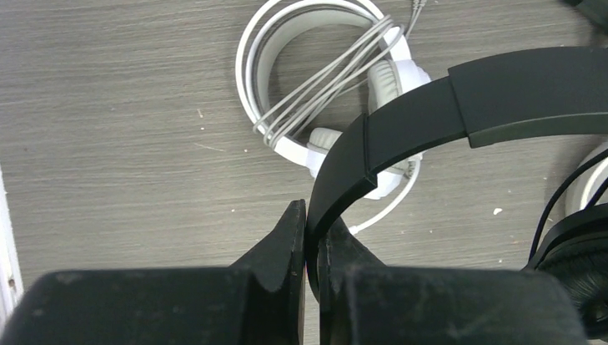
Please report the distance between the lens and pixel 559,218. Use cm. Approximately 42.1 cm.
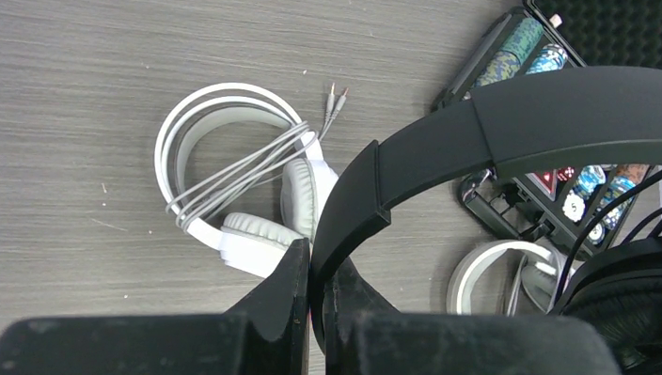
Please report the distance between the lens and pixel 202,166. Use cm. Approximately 46.8 cm.
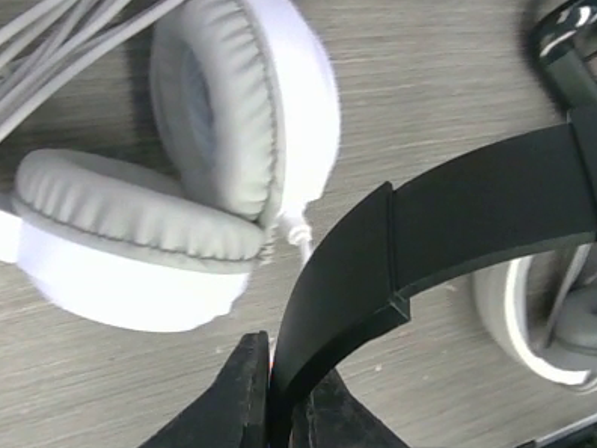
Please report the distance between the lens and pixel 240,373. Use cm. Approximately 11.2 cm.
